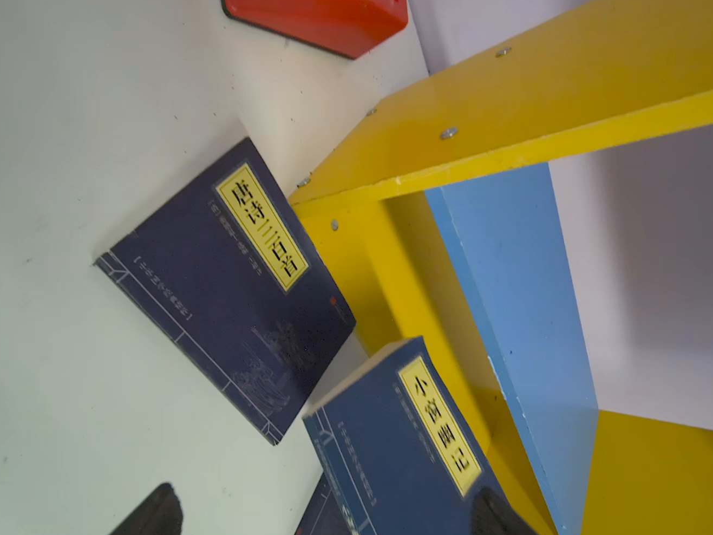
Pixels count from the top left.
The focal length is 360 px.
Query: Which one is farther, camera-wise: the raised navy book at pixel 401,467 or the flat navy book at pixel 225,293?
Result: The more distant is the flat navy book.
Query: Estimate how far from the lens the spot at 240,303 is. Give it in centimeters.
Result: It's 27.3 cm away.
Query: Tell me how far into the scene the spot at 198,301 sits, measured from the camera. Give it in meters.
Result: It's roughly 0.246 m from the lens.
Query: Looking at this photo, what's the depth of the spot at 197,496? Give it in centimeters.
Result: The spot at 197,496 sits about 24.3 cm away.
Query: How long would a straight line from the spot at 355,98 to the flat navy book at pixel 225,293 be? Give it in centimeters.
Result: Around 24.6 cm, point to point.
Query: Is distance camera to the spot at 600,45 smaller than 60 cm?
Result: yes
